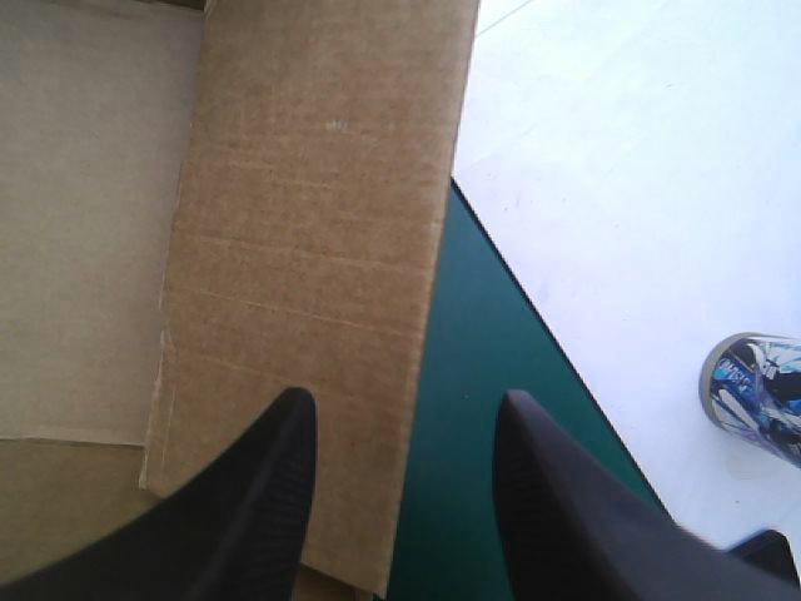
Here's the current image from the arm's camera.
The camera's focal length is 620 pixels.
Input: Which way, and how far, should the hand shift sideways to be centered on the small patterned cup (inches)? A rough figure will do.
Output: 6 inches to the right
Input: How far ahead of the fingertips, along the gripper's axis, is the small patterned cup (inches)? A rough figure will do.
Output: 5 inches
